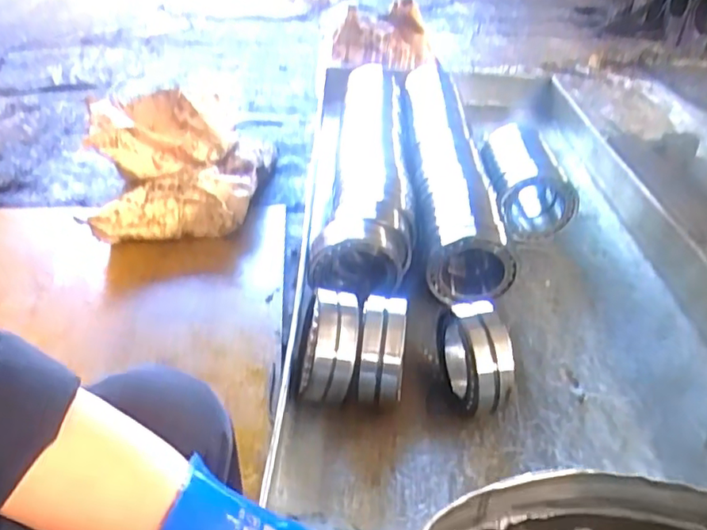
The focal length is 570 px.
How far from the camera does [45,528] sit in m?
0.332

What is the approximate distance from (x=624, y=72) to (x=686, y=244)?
151.7 cm

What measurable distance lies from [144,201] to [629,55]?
209.3cm

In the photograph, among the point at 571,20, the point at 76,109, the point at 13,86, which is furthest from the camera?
the point at 571,20

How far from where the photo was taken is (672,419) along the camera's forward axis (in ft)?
2.754

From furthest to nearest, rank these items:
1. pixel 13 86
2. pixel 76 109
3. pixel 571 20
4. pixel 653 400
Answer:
pixel 571 20, pixel 13 86, pixel 76 109, pixel 653 400

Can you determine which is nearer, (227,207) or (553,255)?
(553,255)

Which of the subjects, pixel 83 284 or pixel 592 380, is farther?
pixel 83 284

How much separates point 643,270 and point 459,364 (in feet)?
1.603

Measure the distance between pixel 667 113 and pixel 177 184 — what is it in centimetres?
167.6

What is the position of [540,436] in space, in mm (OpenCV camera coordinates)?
(268, 246, 827)

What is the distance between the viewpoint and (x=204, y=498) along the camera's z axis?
0.356 meters

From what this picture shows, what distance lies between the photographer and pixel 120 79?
233.6 centimetres

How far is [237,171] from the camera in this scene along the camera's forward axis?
1481mm

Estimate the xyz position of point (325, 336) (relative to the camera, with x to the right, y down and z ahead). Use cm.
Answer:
(-3.9, 10.0, 80.2)

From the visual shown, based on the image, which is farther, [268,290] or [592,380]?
[268,290]

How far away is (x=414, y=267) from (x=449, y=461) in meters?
0.373

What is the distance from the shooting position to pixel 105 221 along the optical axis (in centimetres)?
128.2

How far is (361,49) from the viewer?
2.071m

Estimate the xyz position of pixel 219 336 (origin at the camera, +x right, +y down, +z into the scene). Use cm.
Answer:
(-26.2, 14.0, 112.5)

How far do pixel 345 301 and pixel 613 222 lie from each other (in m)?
0.686

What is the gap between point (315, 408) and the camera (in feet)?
2.802

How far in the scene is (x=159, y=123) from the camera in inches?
58.14
